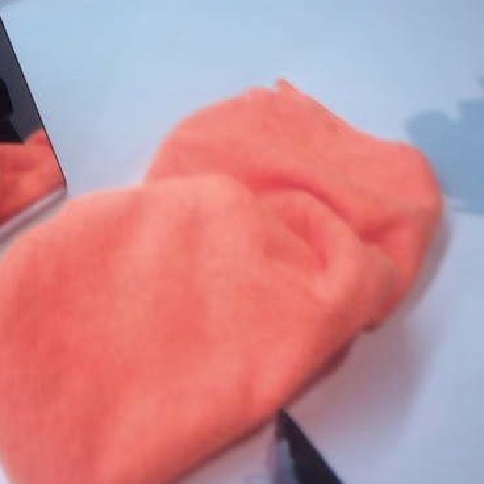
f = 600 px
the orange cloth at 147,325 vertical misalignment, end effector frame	down by 8 cm
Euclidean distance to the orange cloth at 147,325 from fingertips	14 cm
